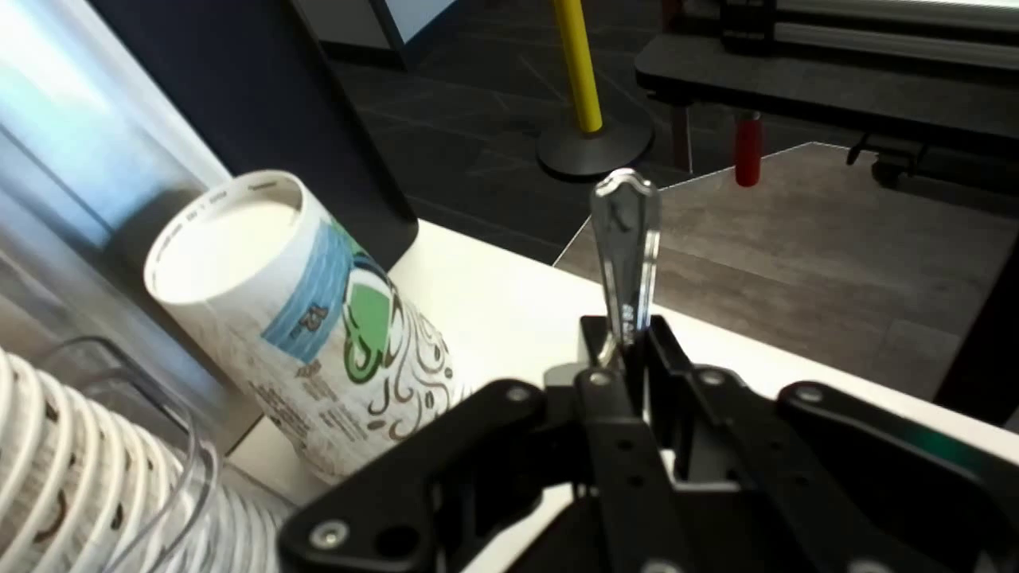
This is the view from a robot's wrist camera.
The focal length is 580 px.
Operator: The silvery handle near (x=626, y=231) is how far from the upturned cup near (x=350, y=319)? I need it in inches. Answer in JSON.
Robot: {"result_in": 4.1}
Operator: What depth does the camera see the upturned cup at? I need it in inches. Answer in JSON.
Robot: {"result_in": 8.2}
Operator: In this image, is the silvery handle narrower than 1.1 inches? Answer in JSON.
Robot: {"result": true}
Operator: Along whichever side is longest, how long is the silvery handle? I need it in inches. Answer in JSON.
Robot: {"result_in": 2.0}
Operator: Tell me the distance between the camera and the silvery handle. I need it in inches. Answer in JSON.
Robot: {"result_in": 6.3}
